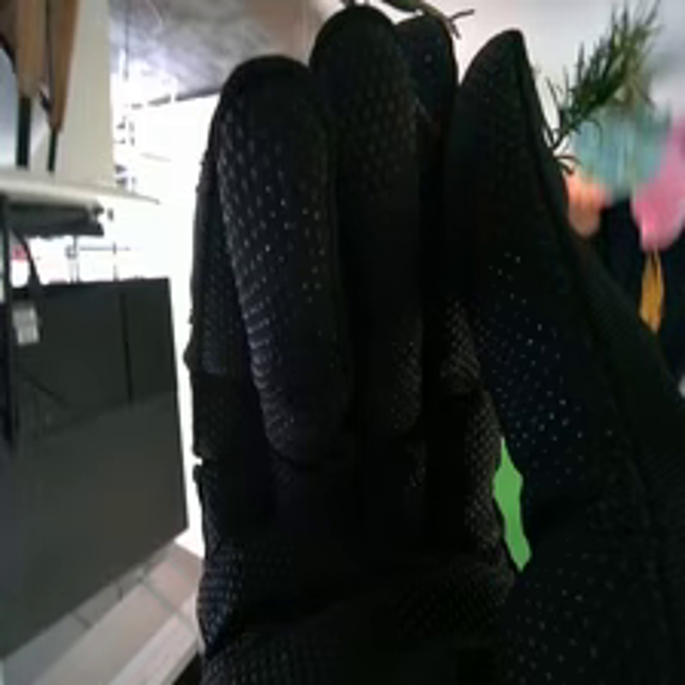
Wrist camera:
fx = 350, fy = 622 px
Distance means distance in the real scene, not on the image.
distance from the spot at pixel (163, 594) to the spot at pixel (25, 316) is roughly 305.1 cm
The direct distance between the spot at pixel (13, 469) and the spot at pixel (230, 38) works out to 186.4 cm.
From the viewpoint of this photo, the spot at pixel (74, 402) is 65.0 cm away.
